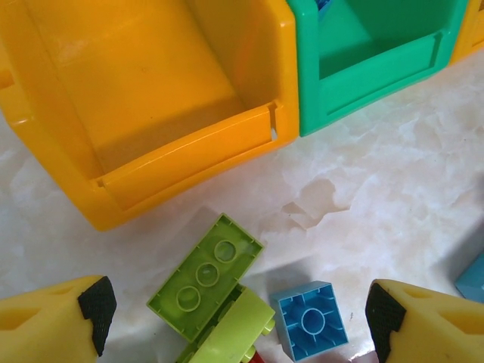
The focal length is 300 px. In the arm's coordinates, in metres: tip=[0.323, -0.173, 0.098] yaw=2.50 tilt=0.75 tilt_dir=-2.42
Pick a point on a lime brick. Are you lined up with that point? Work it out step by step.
Lime brick: at (208, 276)
Where the gripper would land if lowered vertically: (214, 281)
Gap right in the image ≈ -0.004 m
Gap up in the image ≈ 0.003 m
Image right, in the arm's axes = (cos(yaw), sin(yaw)) = (cos(2.50), sin(2.50)) = (-0.801, 0.598)
Image up, in the arm's axes = (-sin(yaw), cos(yaw)) = (-0.598, -0.801)
Move = gap right × image right + gap up × image up = -0.004 × (-0.801, 0.598) + 0.003 × (-0.598, -0.801) = (0.001, -0.005) m
Target = tip + move = (0.323, -0.173) + (0.001, -0.005) = (0.324, -0.178) m
Distance to move = √(0.001² + (-0.005)²) = 0.005 m
Lined up (within 0.02 m)? 0.005 < 0.02, so yes
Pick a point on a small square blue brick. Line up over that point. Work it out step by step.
Small square blue brick: at (310, 318)
Where the gripper would land if lowered vertically: (214, 281)
Gap right in the image ≈ 0.052 m
Gap up in the image ≈ -0.019 m
Image right, in the arm's axes = (cos(yaw), sin(yaw)) = (cos(2.50), sin(2.50)) = (-0.801, 0.598)
Image up, in the arm's axes = (-sin(yaw), cos(yaw)) = (-0.598, -0.801)
Move = gap right × image right + gap up × image up = 0.052 × (-0.801, 0.598) + (-0.019) × (-0.598, -0.801) = (-0.030, 0.046) m
Target = tip + move = (0.323, -0.173) + (-0.030, 0.046) = (0.293, -0.127) m
Distance to move = √((-0.030)² + 0.046²) = 0.055 m
Lined up before the move (within 0.02 m)? 0.055 ≥ 0.02, so no
